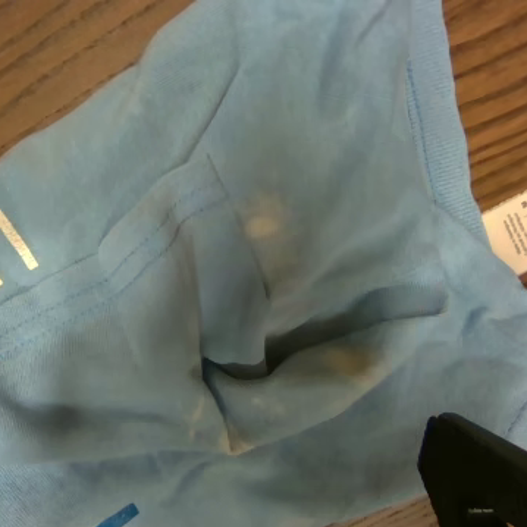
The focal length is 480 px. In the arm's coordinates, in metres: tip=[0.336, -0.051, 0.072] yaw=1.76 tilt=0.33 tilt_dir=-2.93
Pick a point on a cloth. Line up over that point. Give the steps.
Cloth: at (206, 294)
Spot straight below the gripper: (201, 350)
Gap right in the picture ~ 0.002 m
Gap up in the picture ~ 0.019 m
Picture right, in the arm's axes = (cos(yaw), sin(yaw)) = (cos(1.76), sin(1.76)) = (-0.188, 0.982)
Picture up, in the arm's axes = (-sin(yaw), cos(yaw)) = (-0.982, -0.188)
Move = gap right * picture right + gap up * picture up = 0.002 * (-0.188, 0.982) + 0.019 * (-0.982, -0.188) = (-0.019, -0.002) m
New position = tip + move = (0.336, -0.051) + (-0.019, -0.002) = (0.317, -0.053) m
Distance to move = sqrt((-0.019)**2 + (-0.002)**2) = 0.019 m
Already lined up (within 0.02 m)? 0.019 < 0.02, so yes
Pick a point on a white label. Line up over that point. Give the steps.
White label: at (518, 222)
Spot straight below the gripper: (201, 350)
Gap right in the picture ~ 0.113 m
Gap up in the picture ~ 0.043 m
Picture right, in the arm's axes = (cos(yaw), sin(yaw)) = (cos(1.76), sin(1.76)) = (-0.188, 0.982)
Picture up, in the arm's axes = (-sin(yaw), cos(yaw)) = (-0.982, -0.188)
Move = gap right * picture right + gap up * picture up = 0.113 * (-0.188, 0.982) + 0.043 * (-0.982, -0.188) = (-0.063, 0.103) m
New position = tip + move = (0.336, -0.051) + (-0.063, 0.103) = (0.273, 0.052) m
Distance to move = sqrt((-0.063)**2 + 0.103**2) = 0.121 m
Already lined up (within 0.02 m)? 0.121 >= 0.02, so no
